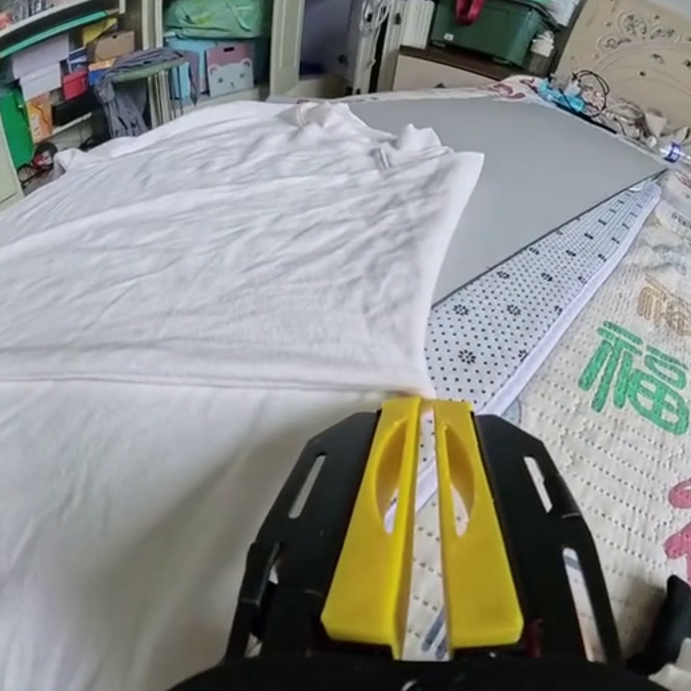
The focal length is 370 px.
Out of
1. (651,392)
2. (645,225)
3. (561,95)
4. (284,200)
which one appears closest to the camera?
(651,392)

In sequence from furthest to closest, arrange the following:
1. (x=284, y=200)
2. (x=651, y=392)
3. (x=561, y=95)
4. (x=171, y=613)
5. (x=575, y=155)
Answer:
1. (x=561, y=95)
2. (x=575, y=155)
3. (x=284, y=200)
4. (x=651, y=392)
5. (x=171, y=613)

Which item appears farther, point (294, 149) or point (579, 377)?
point (294, 149)

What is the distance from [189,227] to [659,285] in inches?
21.45

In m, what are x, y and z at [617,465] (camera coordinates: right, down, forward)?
(0.189, 0.080, 0.207)

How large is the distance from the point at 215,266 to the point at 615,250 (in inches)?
18.53

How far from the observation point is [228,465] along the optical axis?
0.663ft

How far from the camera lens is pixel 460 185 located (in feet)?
1.392

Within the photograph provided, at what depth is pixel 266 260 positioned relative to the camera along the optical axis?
32.0 cm

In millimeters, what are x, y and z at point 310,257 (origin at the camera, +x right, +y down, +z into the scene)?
(-31, -74, 322)

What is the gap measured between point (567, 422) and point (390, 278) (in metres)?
0.177

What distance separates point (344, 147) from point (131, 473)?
18.82 inches

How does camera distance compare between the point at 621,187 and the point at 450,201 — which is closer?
the point at 450,201

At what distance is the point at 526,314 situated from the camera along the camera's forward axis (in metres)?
0.297

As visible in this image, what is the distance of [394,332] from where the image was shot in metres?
0.264

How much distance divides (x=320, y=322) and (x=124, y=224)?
0.273 m

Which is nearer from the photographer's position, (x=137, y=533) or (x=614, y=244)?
(x=137, y=533)

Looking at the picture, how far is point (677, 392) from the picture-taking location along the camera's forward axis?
0.252 metres

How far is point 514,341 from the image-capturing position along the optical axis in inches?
10.86

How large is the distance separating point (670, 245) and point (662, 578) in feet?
1.810

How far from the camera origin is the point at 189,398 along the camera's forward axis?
23.0cm

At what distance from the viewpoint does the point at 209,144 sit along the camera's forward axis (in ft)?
1.723

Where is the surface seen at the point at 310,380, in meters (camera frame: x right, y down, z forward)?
(-0.022, 0.021, 0.238)
